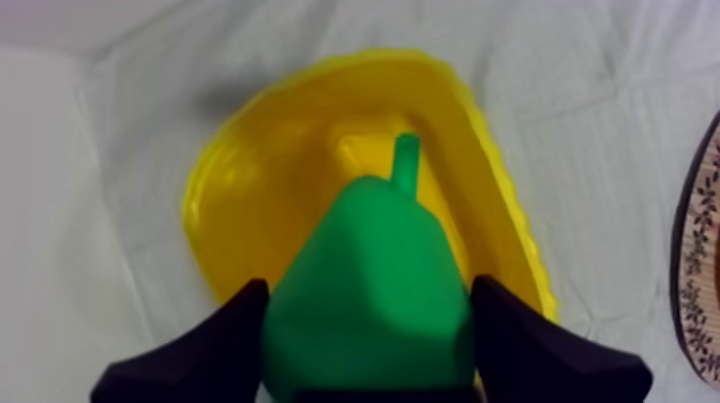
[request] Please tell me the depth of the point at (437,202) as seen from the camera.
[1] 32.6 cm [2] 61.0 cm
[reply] 1
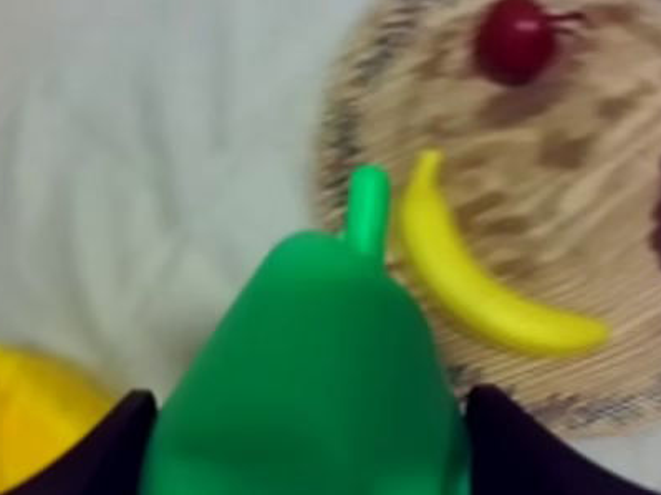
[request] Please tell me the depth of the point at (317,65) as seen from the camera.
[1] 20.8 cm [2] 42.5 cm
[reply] 2
